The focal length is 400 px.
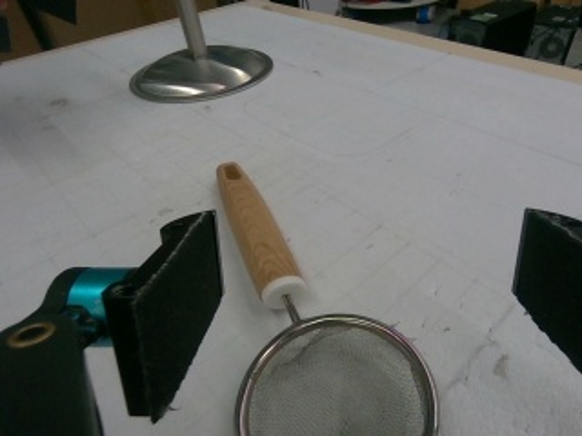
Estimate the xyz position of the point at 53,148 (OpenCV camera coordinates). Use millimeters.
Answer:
(-188, -56, 332)

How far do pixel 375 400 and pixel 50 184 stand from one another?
262 mm

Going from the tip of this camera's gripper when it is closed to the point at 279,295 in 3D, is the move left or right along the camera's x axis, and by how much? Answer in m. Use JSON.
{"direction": "left", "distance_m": 0.024}

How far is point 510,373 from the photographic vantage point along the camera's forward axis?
0.146 meters

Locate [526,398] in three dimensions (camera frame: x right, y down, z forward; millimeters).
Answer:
(87, 67, 138)

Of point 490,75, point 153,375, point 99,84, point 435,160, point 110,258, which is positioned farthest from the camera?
point 99,84

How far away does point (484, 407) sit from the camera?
138 millimetres

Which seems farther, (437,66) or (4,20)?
(437,66)

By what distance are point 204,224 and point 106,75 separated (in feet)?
1.437

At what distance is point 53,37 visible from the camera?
1.603 m

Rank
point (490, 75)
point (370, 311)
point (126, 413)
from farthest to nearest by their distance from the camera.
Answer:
point (490, 75)
point (370, 311)
point (126, 413)

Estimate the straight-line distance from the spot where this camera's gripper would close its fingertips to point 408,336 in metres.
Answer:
0.075

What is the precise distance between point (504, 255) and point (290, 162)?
0.493ft

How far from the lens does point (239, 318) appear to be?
0.182 metres

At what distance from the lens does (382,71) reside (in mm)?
388

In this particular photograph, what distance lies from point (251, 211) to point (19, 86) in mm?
389

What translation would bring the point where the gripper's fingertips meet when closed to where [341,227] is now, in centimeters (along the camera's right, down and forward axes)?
(0.9, -0.1, 10.9)

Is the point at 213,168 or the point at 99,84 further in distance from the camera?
the point at 99,84

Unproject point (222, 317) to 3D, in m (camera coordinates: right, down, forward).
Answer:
(-0.031, 0.045, 0.184)

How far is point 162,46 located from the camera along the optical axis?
518 millimetres

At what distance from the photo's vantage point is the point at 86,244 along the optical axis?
0.773 ft

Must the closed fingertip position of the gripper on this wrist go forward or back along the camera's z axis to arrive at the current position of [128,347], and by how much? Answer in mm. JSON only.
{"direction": "back", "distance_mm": 45}

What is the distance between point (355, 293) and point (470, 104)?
0.220 meters

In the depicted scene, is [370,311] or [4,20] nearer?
[370,311]

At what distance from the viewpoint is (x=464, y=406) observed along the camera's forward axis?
0.457ft

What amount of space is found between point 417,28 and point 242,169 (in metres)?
2.896

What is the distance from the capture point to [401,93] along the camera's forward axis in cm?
34.5
